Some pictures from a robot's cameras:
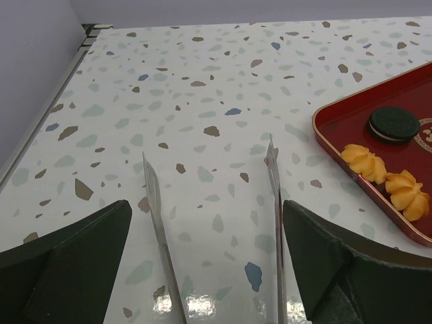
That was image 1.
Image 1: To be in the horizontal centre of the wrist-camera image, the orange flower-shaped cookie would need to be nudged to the left.
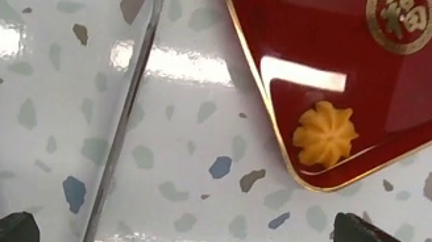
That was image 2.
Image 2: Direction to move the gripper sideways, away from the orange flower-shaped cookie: left.
